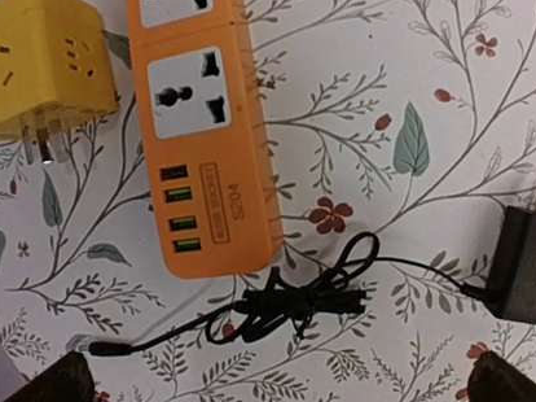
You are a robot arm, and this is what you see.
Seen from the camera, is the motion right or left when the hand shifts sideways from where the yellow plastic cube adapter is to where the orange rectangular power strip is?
right
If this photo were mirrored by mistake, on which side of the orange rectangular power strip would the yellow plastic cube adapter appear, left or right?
right
